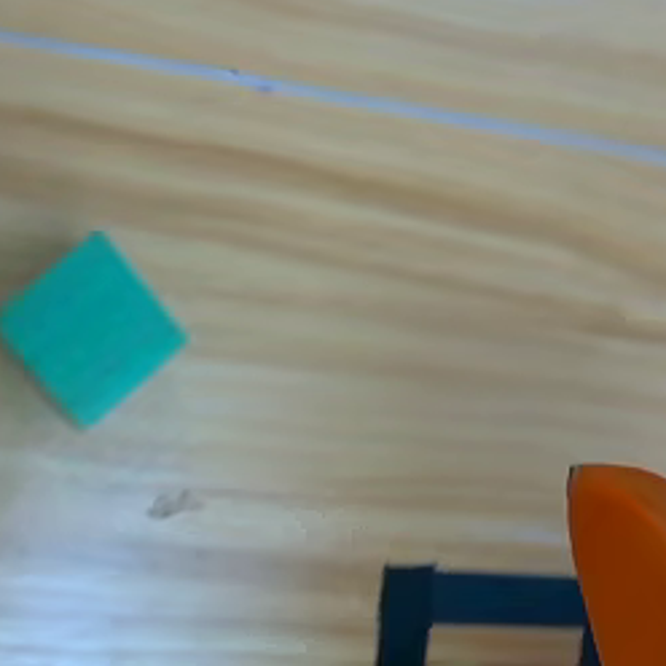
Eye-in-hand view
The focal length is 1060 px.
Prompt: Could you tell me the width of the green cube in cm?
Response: 4.1

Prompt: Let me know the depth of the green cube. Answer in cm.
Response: 29.3

